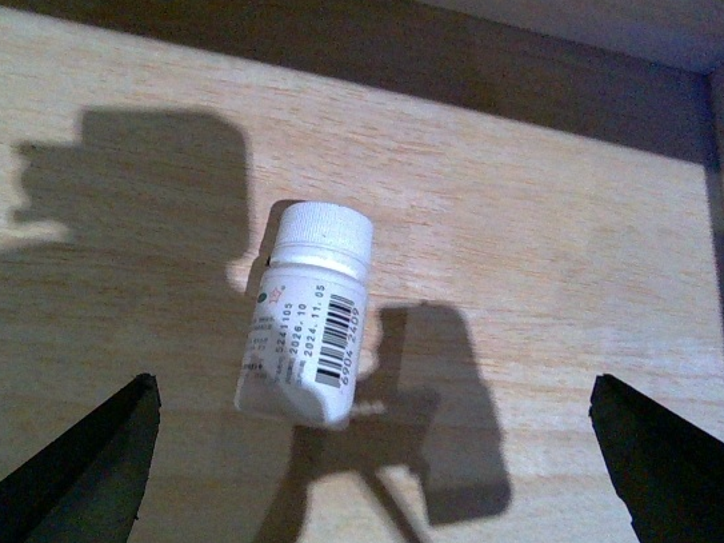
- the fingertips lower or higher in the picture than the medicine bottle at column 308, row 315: lower
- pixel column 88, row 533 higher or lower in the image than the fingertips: lower
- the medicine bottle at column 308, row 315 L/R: left
